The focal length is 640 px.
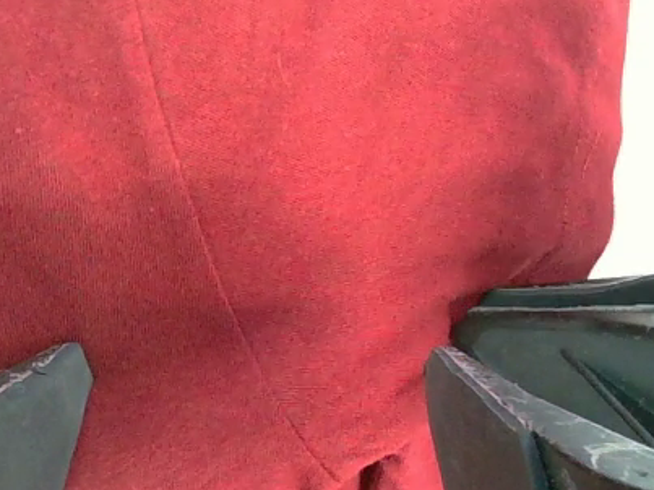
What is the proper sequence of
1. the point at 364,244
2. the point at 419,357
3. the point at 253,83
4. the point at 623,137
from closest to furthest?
the point at 253,83, the point at 364,244, the point at 419,357, the point at 623,137

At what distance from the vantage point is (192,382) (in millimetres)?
165

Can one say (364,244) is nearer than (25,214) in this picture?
No

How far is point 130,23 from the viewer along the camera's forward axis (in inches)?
5.48

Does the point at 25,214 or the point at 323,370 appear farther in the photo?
the point at 323,370

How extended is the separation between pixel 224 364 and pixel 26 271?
57mm

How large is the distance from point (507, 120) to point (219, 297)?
0.103 m

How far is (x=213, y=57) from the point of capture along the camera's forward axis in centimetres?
15.0

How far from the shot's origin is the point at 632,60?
9.37 inches

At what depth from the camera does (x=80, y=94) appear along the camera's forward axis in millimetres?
137

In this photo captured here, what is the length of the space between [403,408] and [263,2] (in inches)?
4.90

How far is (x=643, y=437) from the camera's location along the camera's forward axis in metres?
0.167

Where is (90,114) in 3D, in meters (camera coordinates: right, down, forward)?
(-0.052, -0.029, 0.138)

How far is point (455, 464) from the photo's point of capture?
12.4 centimetres

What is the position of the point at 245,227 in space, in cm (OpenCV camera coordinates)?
(-2.1, -0.4, 16.2)

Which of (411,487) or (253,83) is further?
(411,487)

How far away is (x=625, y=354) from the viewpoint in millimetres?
168

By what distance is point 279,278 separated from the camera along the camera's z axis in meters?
0.171

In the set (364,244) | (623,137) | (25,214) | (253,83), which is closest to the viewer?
(25,214)

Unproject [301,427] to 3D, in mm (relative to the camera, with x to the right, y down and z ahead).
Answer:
(-8, 54, 184)

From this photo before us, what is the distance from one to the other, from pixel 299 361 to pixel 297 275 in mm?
26

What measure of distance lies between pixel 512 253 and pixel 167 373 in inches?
4.65

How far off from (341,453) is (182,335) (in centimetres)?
6.5
